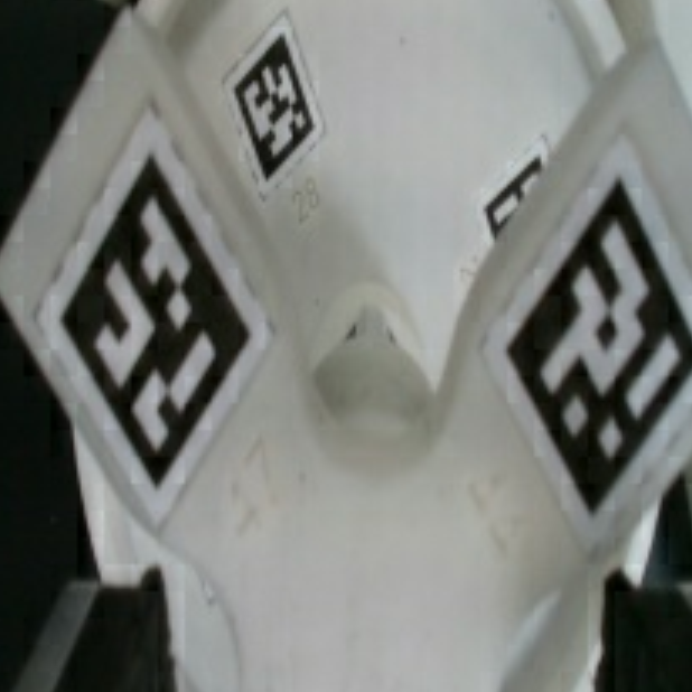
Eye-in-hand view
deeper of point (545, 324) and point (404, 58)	Point (404, 58)
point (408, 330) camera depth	18.6 cm
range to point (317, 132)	18.4 cm
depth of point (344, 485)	8.0 cm
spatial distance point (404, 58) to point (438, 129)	1.8 cm
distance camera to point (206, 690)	20.9 cm
